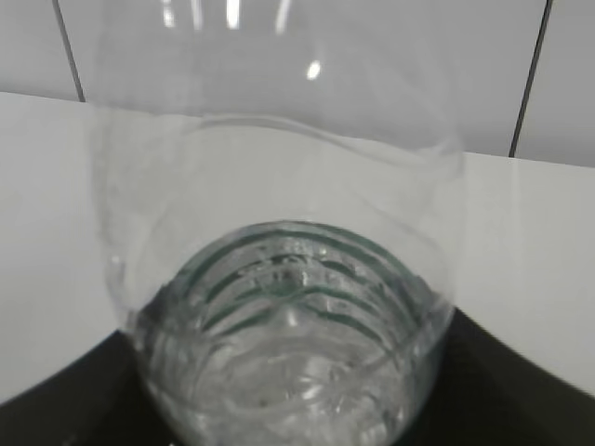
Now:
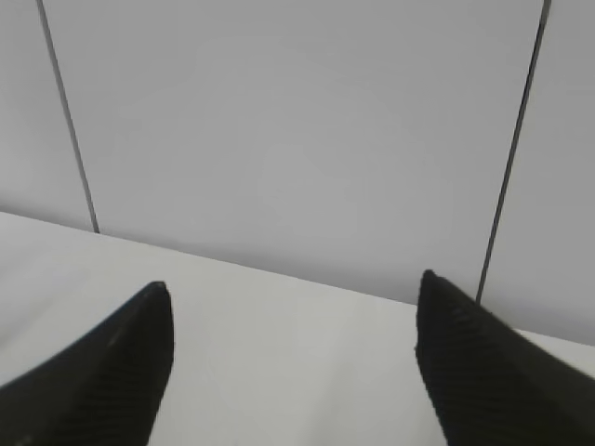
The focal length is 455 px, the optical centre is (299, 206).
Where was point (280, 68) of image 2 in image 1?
out of view
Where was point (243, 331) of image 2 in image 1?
[244, 171]
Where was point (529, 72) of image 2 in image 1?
out of view
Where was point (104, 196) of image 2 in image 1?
[88, 56]
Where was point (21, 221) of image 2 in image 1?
[0, 94]
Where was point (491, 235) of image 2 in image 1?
[537, 44]
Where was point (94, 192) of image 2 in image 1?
[76, 53]
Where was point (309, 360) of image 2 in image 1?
[321, 191]
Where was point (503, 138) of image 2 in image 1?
out of view
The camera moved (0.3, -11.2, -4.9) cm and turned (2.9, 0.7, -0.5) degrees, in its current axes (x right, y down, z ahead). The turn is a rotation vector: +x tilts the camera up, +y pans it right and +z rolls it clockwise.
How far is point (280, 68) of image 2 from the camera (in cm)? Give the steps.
Match in image 1: out of view, so can't triangulate
Depth ≈ 35.1 cm
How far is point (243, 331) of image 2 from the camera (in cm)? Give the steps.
Match in image 1: (244, 171)
Lens distortion: small
With the camera's turn undone = (244, 171) rotated by (-2.9, -0.7, 0.5) degrees = (239, 194)
Shift in y = 194 - 331 = -137 px
Pixels from centre = 194 - 206 = -12 px
Depth = (focal length * move down - pixels from centre * move ahead) / shift = (455 * (-11.2) - (-12) * (-4.9)) / (-137) = (-5096 - 58.8) / (-137) = -5154.8 / (-137) = 37.6 cm
